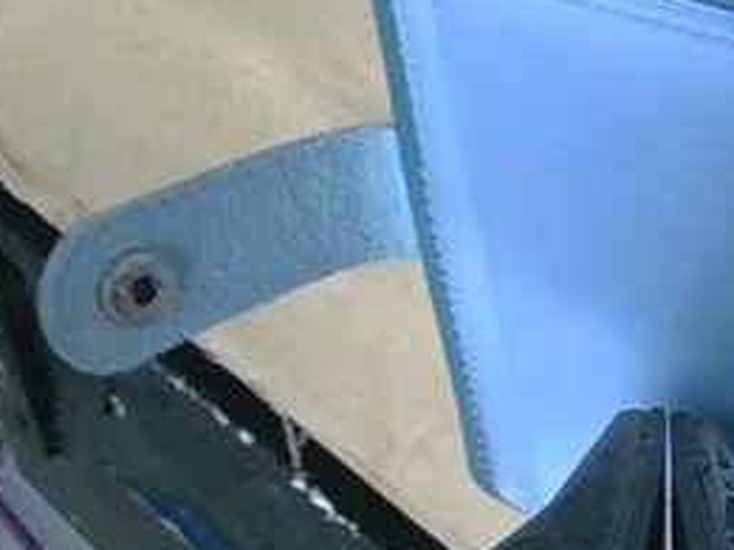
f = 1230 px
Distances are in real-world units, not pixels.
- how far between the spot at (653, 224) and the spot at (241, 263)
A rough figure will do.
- approximately 61mm
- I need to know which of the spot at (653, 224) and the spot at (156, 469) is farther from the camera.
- the spot at (156, 469)
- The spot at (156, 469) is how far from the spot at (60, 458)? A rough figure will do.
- approximately 69mm
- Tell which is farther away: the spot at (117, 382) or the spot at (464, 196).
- the spot at (117, 382)
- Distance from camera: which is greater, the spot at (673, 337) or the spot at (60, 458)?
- the spot at (60, 458)
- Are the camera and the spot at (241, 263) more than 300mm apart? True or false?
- false
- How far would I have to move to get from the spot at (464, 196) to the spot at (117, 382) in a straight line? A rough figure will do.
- approximately 190mm
